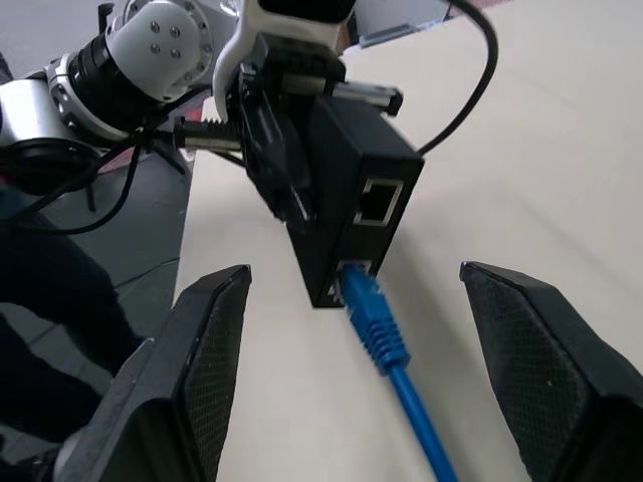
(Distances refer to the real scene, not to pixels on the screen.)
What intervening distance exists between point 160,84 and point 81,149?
0.252 ft

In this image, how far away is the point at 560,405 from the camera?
63 millimetres

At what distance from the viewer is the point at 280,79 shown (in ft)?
0.523

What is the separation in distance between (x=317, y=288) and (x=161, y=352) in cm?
7.9

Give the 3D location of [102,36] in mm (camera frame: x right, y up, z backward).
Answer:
(-129, 123, -237)

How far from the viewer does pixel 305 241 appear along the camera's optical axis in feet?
0.474

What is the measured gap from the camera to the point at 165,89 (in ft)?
0.808

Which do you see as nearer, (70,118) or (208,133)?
(208,133)

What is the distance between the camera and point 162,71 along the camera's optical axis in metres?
0.234

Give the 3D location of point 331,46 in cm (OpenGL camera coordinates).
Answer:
(0.6, 8.7, -17.6)

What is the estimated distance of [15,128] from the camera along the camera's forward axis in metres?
0.248

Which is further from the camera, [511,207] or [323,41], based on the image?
[511,207]

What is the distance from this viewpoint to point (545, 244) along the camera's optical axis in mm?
255

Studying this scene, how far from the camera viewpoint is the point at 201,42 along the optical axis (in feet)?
0.739

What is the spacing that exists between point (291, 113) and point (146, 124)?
15.2cm

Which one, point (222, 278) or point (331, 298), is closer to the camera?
point (222, 278)

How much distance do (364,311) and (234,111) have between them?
0.112 m

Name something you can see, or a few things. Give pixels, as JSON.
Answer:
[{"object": "blue Ethernet cable", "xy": [387, 346]}]
